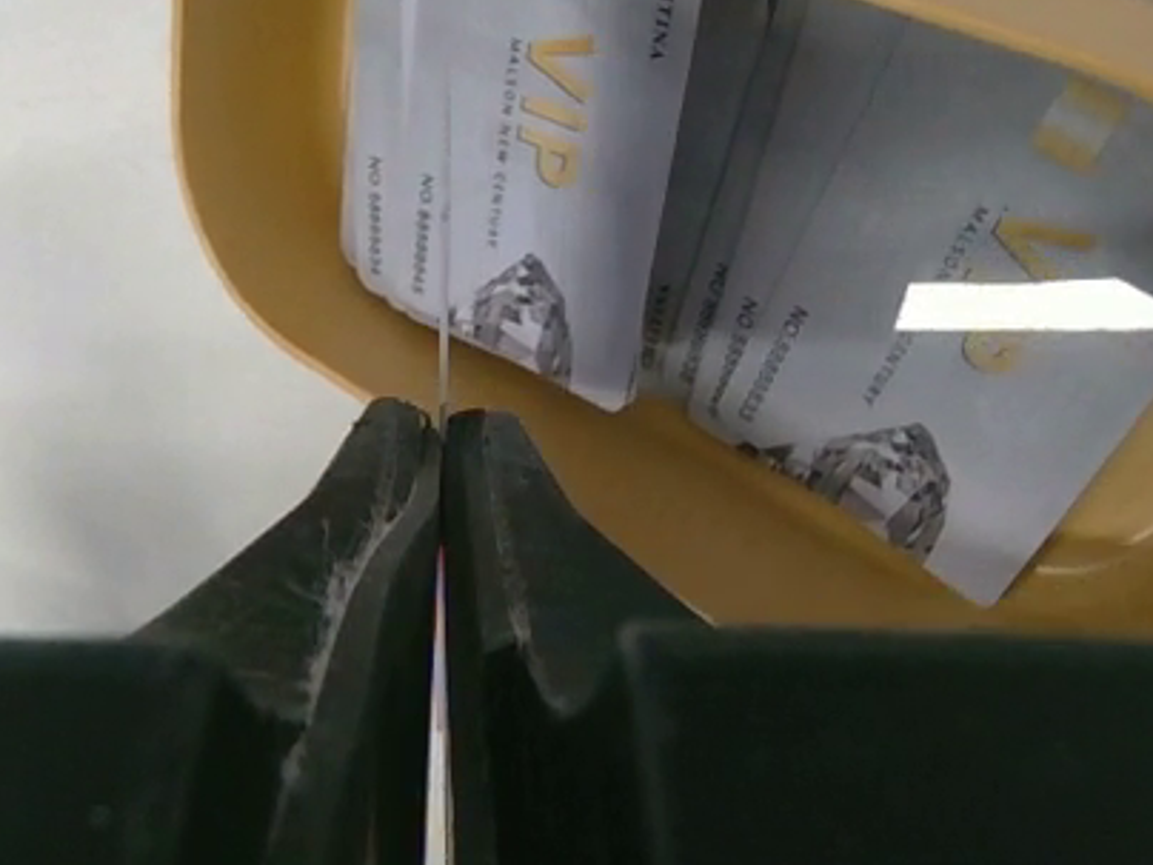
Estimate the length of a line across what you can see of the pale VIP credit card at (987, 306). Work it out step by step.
Physical span ≈ 5.4 cm
Endpoints: (819, 188), (1139, 413)
Span in pixels = √((1139 − 819)² + (413 − 188)²) = 391 px
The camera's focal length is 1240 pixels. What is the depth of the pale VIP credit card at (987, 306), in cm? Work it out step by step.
Depth = focal length × physical span ÷ span in pixels = 1240 × 5.4 ÷ 391 = 17.1 cm
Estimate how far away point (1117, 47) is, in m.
0.14
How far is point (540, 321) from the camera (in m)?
0.21
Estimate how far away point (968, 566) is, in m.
0.19
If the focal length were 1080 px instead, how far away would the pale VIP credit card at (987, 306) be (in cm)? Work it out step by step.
Depth = focal length × physical span ÷ span in pixels = 1080 × 5.4 ÷ 391 = 14.9 cm
